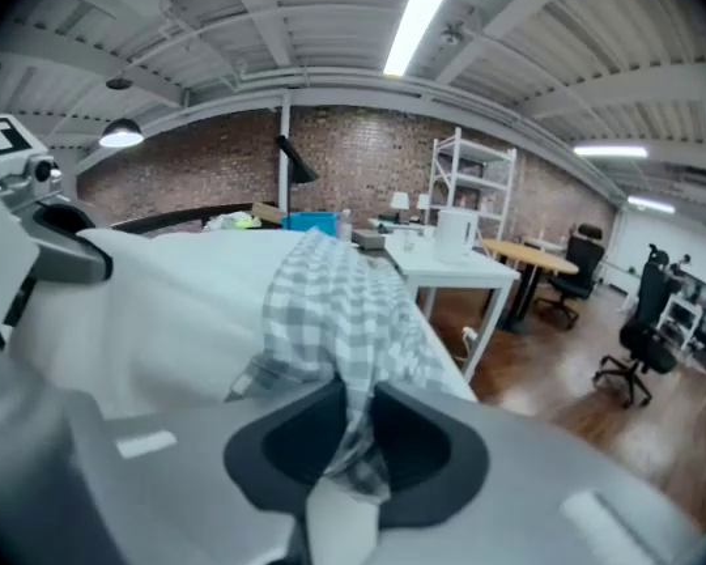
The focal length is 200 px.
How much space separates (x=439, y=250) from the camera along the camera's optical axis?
854mm

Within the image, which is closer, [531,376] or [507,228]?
[531,376]

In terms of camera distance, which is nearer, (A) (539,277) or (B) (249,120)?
(A) (539,277)

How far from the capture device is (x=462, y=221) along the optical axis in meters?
0.770

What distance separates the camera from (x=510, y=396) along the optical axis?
0.964m

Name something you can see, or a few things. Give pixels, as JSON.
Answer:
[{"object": "checked pillowcase", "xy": [331, 306]}]

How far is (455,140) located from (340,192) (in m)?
1.663

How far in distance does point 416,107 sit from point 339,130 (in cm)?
116.9

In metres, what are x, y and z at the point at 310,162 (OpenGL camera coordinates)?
(-0.608, 1.692, -2.531)

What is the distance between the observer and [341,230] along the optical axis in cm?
111.8

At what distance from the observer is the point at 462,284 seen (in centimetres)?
77.2

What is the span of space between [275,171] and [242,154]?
23.52 inches

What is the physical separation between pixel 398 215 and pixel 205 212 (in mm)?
1873

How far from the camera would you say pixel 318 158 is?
8.256 feet

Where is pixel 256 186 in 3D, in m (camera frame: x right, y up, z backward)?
(-1.428, 1.425, -2.616)

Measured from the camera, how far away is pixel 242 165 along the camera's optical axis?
248.5cm

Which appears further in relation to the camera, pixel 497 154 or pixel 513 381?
pixel 497 154

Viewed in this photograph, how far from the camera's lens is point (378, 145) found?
2464 mm
